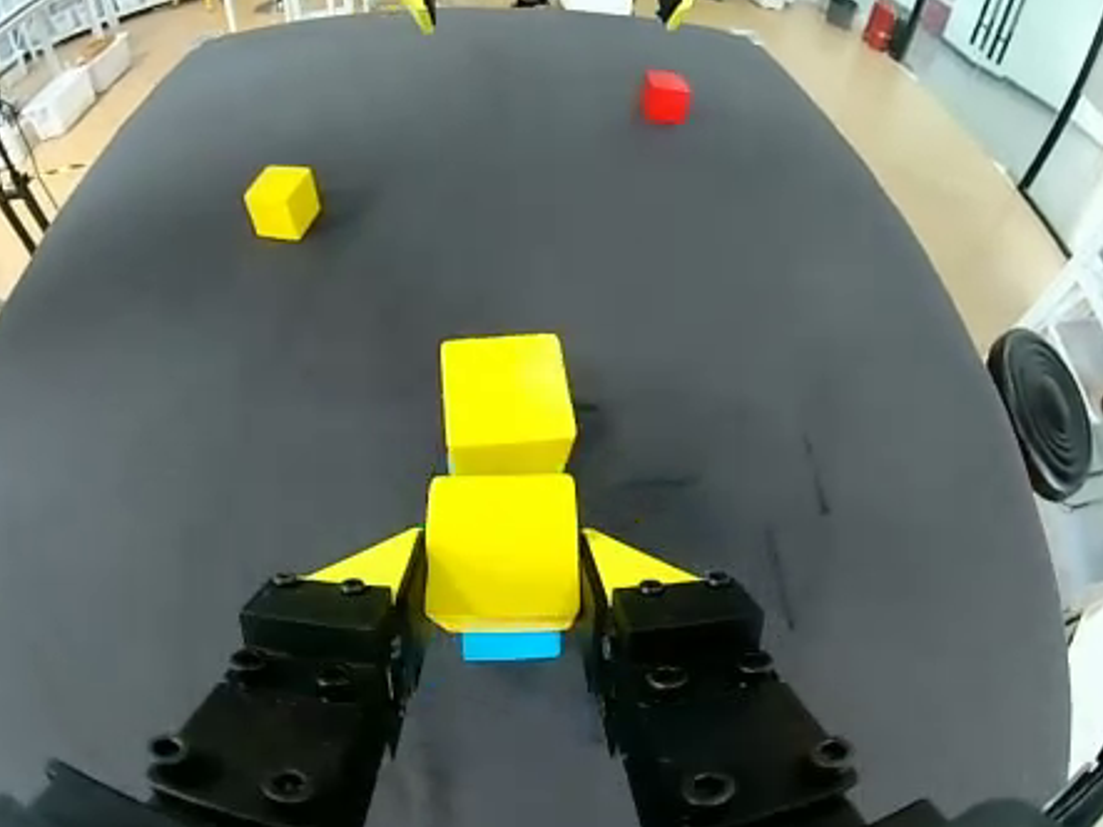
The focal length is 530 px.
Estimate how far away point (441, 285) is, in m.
0.26
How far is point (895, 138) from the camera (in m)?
2.03
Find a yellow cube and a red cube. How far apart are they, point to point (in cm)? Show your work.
Yellow cube: at (509, 402), depth ≈ 12.4 cm
Red cube: at (668, 95), depth ≈ 35.2 cm
Gap in the image plane ≈ 23.0 cm
Depth gap = 35.2 − 12.4 = 22.8 cm
Distance = √(gap in the image plane² + depth gap²) = √(23.0² + 22.8²) = 32.4 cm
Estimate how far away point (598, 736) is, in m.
0.15
